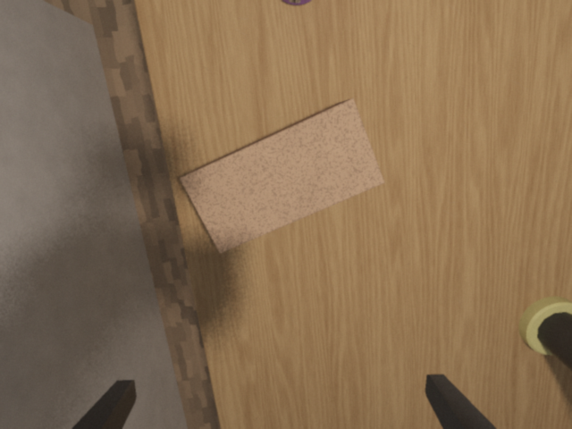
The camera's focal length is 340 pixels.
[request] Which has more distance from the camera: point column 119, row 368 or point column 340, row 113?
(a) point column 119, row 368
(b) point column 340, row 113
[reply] a
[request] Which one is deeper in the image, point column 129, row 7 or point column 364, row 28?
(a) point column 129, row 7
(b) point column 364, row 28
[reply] a
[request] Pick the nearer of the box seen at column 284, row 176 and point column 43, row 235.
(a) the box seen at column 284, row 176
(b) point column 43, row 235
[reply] a
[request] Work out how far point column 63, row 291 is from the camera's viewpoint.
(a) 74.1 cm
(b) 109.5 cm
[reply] a
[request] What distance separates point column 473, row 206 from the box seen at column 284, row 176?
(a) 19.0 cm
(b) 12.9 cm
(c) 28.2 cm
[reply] c
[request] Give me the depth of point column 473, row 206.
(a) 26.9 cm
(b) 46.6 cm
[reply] b
